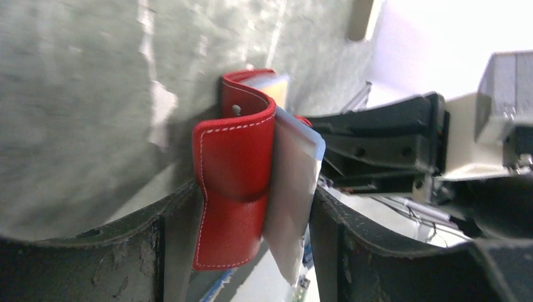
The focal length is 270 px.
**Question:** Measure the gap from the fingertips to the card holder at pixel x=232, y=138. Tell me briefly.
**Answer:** Approximately 1.4 in.

